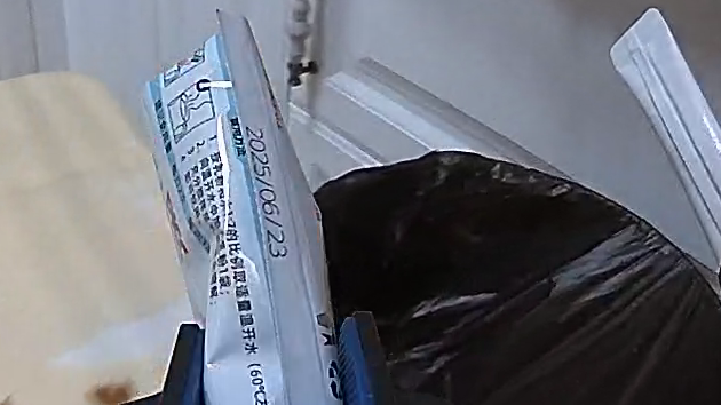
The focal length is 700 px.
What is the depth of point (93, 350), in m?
0.217
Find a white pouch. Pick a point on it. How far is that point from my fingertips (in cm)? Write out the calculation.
Where the fingertips would meet: pixel (273, 353), depth ≈ 13.1 cm
White pouch: pixel (236, 190), depth ≈ 11.6 cm
Ahead = object depth - fingertip depth = 11.6 - 13.1 = -1.5 cm
Right of the fingertips ≈ -0.6 cm
Down from the fingertips ≈ -3.2 cm
Straight-line distance = √(ahead² + right² + down²) = √((-1.5)² + (-0.6)² + (-3.2)²) = 3.6 cm
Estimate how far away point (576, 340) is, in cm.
40.0
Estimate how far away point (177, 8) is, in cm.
85.1
